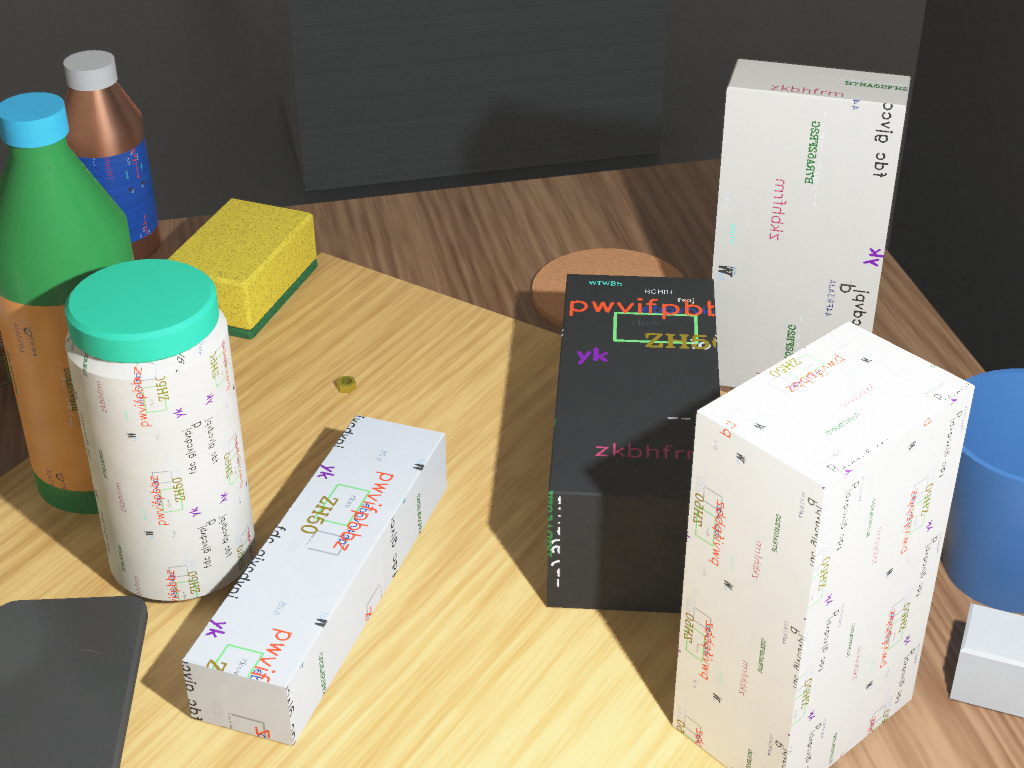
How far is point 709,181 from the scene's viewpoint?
3.598ft

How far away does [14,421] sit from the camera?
876 millimetres

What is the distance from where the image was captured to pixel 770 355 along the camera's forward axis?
2.884 ft

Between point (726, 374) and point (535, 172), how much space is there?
1605 mm

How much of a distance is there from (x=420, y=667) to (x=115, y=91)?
0.44m

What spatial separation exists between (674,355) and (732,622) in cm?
20.1

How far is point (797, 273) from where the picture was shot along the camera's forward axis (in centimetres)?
84.5

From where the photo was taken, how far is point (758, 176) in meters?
0.82

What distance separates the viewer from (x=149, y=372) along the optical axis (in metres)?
0.68

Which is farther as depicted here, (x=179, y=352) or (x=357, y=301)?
(x=357, y=301)

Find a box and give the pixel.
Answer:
[627,438]

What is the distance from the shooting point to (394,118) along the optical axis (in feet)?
7.78

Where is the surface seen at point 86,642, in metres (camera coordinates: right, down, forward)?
(-0.193, 0.117, 0.723)

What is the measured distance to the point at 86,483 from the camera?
797 millimetres

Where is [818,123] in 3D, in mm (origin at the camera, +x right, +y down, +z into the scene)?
(153, -130, 794)

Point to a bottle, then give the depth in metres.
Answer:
(112, 143), 0.963 metres

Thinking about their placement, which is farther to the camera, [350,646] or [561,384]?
[561,384]

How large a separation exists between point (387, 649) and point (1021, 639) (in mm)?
281

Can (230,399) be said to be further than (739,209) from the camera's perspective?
No
